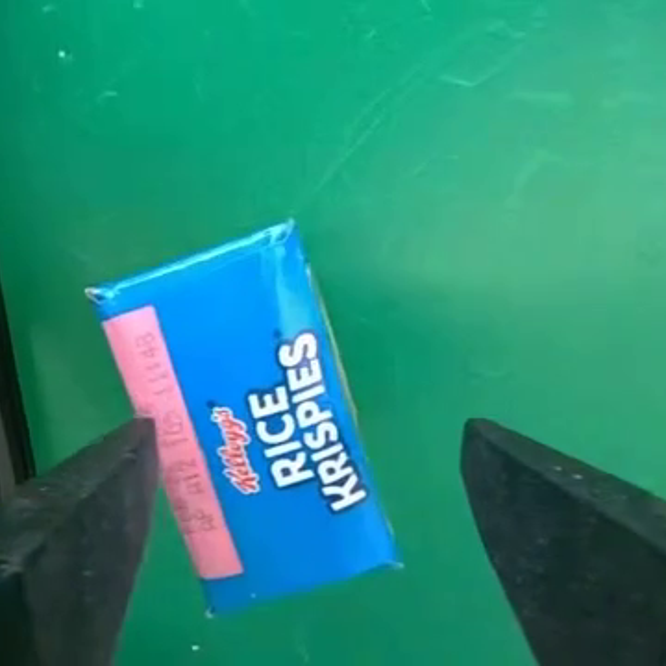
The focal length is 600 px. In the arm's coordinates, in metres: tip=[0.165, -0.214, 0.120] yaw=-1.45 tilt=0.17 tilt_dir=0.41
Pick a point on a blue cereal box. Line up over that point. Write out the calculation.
Blue cereal box: pixel (217, 330)
Going straight down, the gripper lands at: (311, 433)
Offset right in the image ≈ -0.018 m
Offset up in the image ≈ 0.019 m
Image right, in the arm's axes = (cos(yaw), sin(yaw)) = (cos(-1.45), sin(-1.45)) = (0.121, -0.993)
Image up, in the arm's axes = (-sin(yaw), cos(yaw)) = (0.993, 0.121)
Move = offset right × image right + offset up × image up = -0.018 × (0.121, -0.993) + 0.019 × (0.993, 0.121) = (0.017, 0.020) m
Target = tip + move = (0.165, -0.214) + (0.017, 0.020) = (0.182, -0.194) m
Length of the move = √(0.017² + 0.020²) = 0.026 m
Lined up before the move (within 0.02 m)? 0.026 ≥ 0.02, so no
